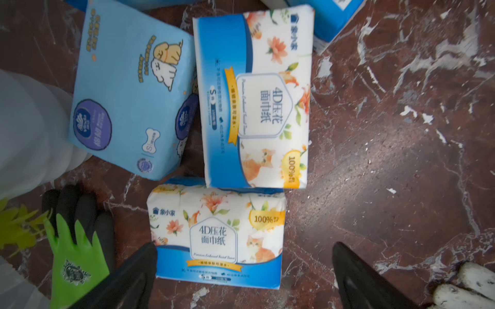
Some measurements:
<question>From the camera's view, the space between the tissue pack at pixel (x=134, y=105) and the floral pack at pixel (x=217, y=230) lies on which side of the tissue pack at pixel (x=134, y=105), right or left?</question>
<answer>right</answer>
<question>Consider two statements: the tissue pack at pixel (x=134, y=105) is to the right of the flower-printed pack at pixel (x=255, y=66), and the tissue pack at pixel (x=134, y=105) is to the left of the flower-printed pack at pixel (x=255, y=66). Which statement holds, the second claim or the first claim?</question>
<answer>the second claim</answer>
